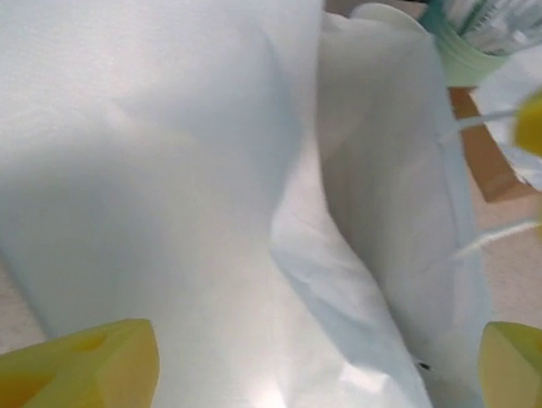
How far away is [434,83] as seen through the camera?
268 millimetres

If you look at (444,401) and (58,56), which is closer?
(58,56)

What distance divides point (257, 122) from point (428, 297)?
12.6cm

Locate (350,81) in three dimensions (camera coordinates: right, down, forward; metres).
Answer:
(0.051, -0.079, 0.307)

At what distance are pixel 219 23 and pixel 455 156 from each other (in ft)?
0.45

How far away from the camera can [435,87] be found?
0.874ft

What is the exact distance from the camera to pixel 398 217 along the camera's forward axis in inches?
11.36

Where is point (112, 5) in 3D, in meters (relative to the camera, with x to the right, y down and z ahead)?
(-0.053, -0.067, 0.164)

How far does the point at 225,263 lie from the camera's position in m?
0.18

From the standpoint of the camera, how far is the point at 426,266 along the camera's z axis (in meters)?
0.25

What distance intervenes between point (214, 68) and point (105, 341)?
5.06 inches

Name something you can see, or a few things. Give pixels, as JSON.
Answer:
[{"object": "bag", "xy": [160, 179]}]

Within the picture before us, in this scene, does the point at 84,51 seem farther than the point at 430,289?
No

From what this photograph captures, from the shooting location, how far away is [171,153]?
178 millimetres

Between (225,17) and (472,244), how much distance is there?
147mm

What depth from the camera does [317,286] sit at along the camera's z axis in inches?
7.45

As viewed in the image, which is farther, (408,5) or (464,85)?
(408,5)

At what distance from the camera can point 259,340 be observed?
0.17 metres
